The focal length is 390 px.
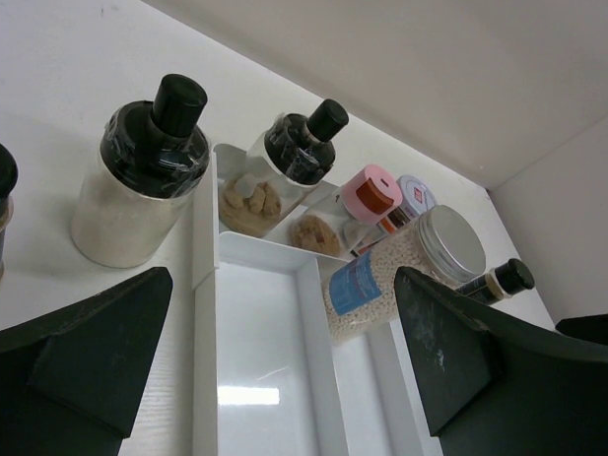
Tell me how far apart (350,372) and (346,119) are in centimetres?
22.1

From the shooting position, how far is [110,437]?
0.10 metres

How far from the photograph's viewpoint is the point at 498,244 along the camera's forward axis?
2.439 ft

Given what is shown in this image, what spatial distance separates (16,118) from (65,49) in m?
0.11

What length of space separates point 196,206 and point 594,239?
75.8cm

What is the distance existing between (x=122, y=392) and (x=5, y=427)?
0.04m

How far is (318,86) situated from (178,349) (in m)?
0.50

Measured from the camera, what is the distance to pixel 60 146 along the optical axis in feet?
0.97

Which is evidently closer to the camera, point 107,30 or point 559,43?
point 107,30

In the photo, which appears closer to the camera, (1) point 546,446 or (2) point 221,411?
(1) point 546,446

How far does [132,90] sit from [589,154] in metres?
0.84

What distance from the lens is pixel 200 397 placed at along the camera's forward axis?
24.6 centimetres

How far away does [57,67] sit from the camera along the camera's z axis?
0.34 meters

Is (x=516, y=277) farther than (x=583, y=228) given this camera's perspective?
No

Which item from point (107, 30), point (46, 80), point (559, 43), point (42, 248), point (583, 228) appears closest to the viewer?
point (42, 248)

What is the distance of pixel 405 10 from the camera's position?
55.2 centimetres

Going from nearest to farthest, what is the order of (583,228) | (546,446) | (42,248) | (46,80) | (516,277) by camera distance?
(546,446), (42,248), (46,80), (516,277), (583,228)

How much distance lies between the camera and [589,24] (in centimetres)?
60.2

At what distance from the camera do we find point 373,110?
2.282ft

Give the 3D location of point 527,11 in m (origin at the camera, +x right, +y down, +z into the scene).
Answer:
(0.330, -0.320, 0.574)

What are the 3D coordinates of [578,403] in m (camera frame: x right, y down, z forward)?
(0.039, 0.025, 0.055)

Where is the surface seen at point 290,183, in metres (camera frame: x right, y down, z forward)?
(-0.011, -0.035, 0.306)

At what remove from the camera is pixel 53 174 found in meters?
0.28
